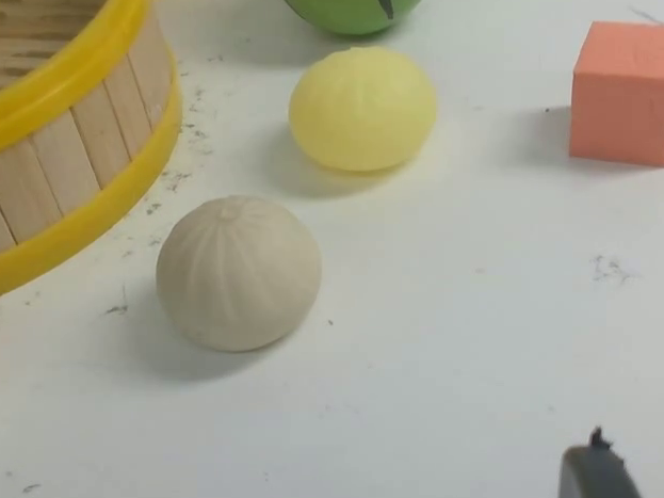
How far off is point (479, 205) from whoever took this picture? -> It's roughly 0.335 m from the lens.
Verify: point (111, 460) has smaller depth from the camera than point (86, 130). Return a boolean. -> True
Along the viewing direction, how far away is point (376, 187)? -> Point (376, 187) sits about 0.350 m away.
